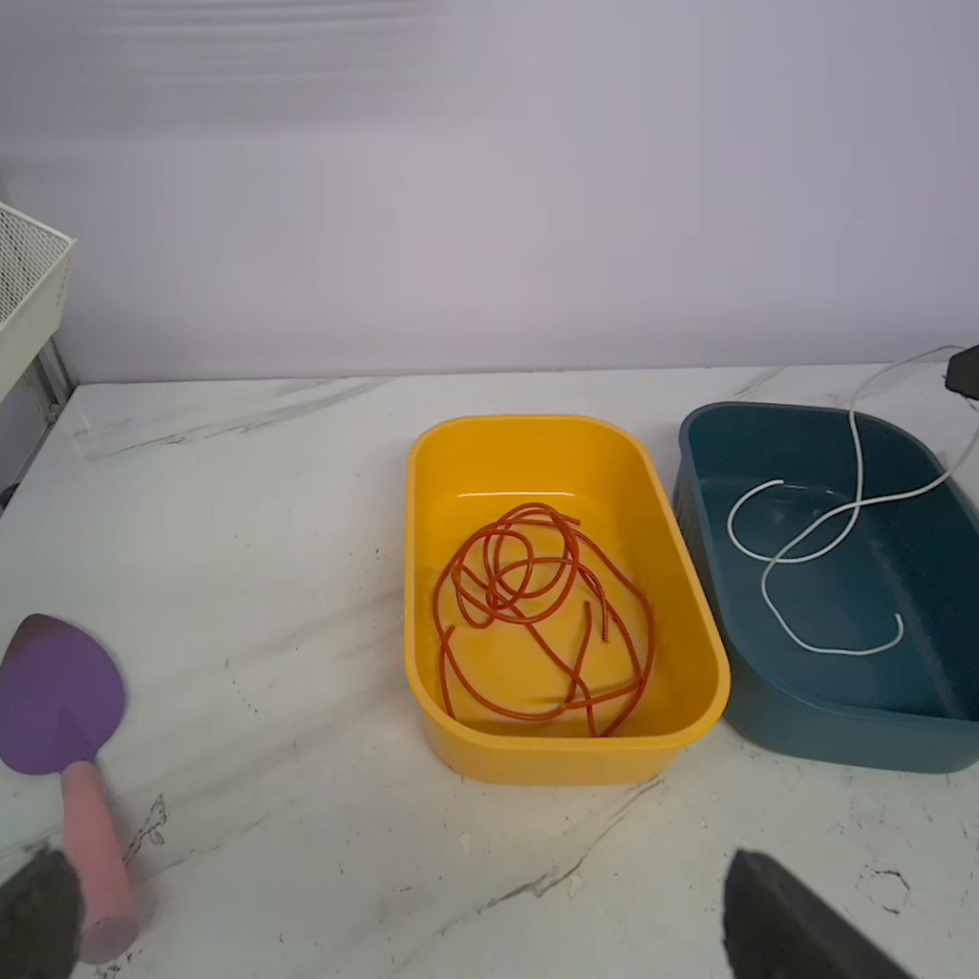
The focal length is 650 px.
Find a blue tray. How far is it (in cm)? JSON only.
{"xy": [899, 745], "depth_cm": 32.0}
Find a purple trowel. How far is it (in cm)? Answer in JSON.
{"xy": [53, 694], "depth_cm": 38.6}
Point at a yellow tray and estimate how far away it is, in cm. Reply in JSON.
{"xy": [560, 422], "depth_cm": 46.6}
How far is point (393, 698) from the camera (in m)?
0.388
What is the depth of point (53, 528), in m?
0.497
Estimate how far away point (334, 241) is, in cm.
58.1
